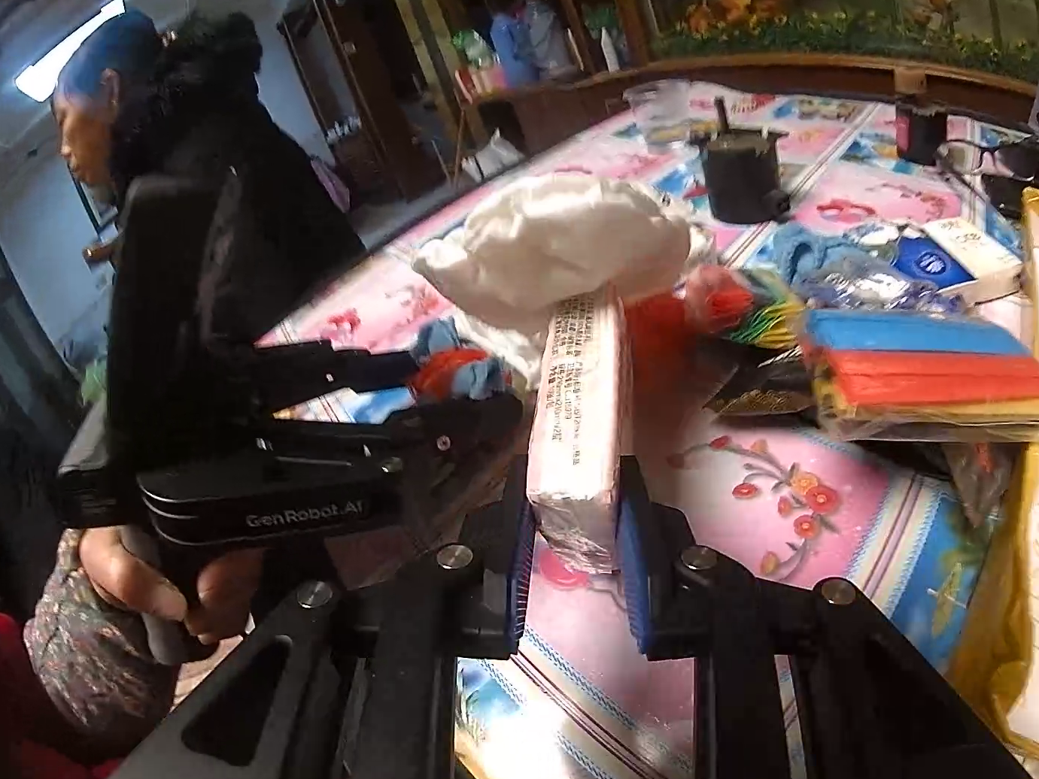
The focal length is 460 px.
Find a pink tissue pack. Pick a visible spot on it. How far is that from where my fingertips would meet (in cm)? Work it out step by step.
Where the fingertips would meet: pixel (572, 474), depth ≈ 12.9 cm
Pink tissue pack: pixel (581, 413), depth ≈ 11.2 cm
Forward = object depth - fingertip depth = 11.2 - 12.9 = -1.7 cm
Right of the fingertips ≈ 0.2 cm
Down from the fingertips ≈ -2.0 cm
Total distance = sqrt(forward^2 + right^2 + down^2) = sqrt((-1.7)^2 + 0.2^2 + (-2.0)^2) = 2.6 cm
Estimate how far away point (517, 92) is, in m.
1.708
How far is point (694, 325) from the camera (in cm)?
18.9
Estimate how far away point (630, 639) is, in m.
0.130
